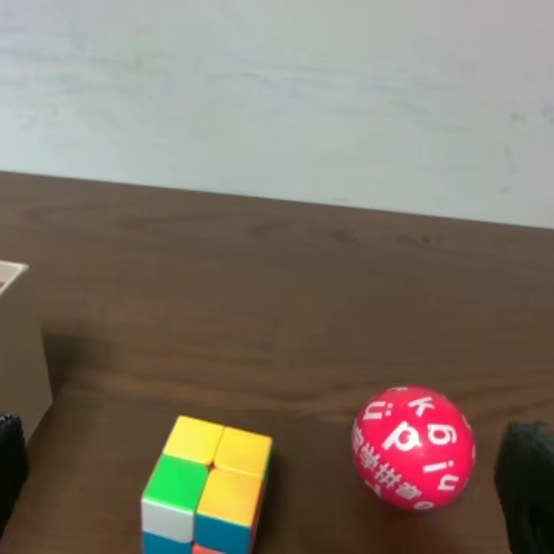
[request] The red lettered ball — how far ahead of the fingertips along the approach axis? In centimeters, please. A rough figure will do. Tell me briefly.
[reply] Approximately 11 centimeters.
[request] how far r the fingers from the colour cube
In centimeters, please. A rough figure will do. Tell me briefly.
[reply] About 14 centimeters straight-line.
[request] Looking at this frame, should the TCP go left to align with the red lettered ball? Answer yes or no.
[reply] no
